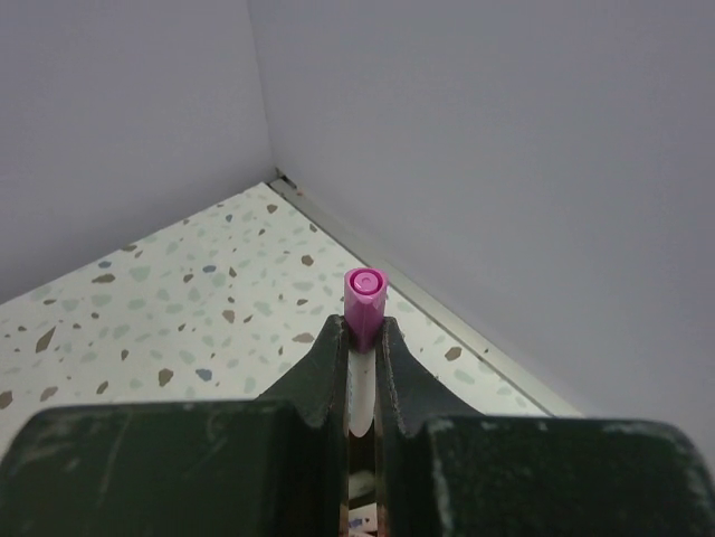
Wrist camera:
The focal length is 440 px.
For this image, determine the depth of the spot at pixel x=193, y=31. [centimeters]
50.4 centimeters
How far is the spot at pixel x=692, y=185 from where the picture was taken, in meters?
0.259 meters
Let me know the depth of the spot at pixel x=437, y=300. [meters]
0.509 meters
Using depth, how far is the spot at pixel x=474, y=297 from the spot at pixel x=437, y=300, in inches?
2.0 inches
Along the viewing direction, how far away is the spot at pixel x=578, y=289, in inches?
14.3 inches
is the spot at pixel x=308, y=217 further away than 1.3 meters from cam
no
